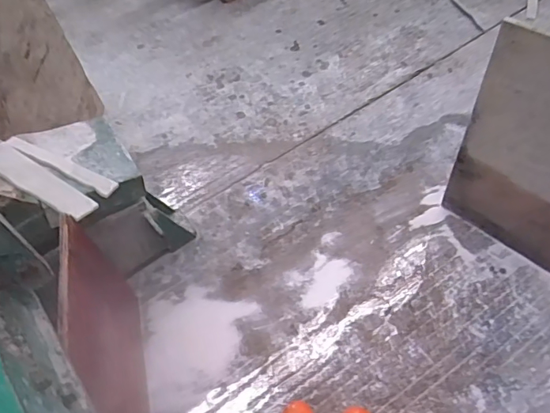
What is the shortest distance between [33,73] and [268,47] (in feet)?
2.830

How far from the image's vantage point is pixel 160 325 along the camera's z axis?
122.9 centimetres

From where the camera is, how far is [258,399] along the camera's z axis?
112.5 centimetres

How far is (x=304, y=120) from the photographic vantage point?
1.613 m

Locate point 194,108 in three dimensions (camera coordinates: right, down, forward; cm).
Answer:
(-28.4, -34.5, 169.1)

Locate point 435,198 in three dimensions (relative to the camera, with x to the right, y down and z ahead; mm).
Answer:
(465, -24, 1392)

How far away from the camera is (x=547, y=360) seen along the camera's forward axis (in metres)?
1.117

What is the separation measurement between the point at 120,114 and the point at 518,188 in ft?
4.220

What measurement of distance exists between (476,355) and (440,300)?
0.154 metres

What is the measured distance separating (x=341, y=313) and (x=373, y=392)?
0.680 ft

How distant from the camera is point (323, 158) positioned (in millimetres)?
1516

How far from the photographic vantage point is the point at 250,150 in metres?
1.568

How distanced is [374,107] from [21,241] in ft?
4.027

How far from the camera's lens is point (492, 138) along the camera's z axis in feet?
3.566

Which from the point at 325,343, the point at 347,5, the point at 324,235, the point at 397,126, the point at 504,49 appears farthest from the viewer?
the point at 347,5

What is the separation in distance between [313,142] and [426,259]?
0.524 m

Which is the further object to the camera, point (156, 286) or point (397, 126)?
point (397, 126)

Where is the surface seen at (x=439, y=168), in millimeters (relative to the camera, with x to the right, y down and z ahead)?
(495, -115, 1439)

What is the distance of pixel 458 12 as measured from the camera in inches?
72.47

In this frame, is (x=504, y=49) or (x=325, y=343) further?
(x=325, y=343)

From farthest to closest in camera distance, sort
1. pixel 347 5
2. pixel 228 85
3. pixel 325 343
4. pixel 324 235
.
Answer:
1. pixel 347 5
2. pixel 228 85
3. pixel 324 235
4. pixel 325 343

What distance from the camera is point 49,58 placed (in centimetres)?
140.4

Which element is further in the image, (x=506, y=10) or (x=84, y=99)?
(x=506, y=10)
